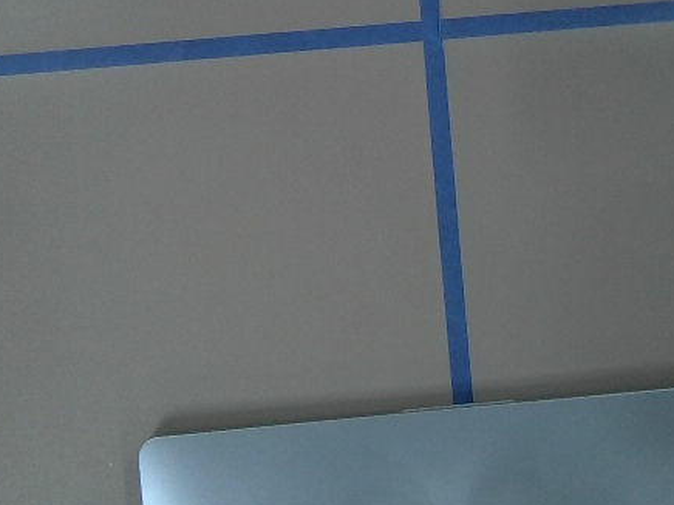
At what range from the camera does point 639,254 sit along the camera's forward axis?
36.1cm

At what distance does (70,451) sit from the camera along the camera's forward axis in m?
0.361

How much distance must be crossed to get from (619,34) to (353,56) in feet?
0.436

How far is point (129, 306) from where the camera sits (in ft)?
1.174

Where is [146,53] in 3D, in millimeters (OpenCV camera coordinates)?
(-95, -99, 351)

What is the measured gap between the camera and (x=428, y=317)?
0.360 metres

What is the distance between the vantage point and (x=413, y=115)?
355mm

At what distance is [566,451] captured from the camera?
354 millimetres

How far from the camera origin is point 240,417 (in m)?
0.361

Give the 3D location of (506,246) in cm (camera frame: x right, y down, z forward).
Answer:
(8.4, -0.3, 35.9)

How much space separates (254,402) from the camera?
14.21 inches

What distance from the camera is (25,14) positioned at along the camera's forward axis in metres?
0.349

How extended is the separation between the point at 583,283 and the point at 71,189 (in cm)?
25.9

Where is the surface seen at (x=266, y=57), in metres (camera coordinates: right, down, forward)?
(-0.035, -0.097, 0.352)

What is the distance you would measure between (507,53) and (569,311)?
0.434ft

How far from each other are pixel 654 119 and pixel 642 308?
9.4cm

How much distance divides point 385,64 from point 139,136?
12.8cm

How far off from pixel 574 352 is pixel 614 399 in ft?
0.092
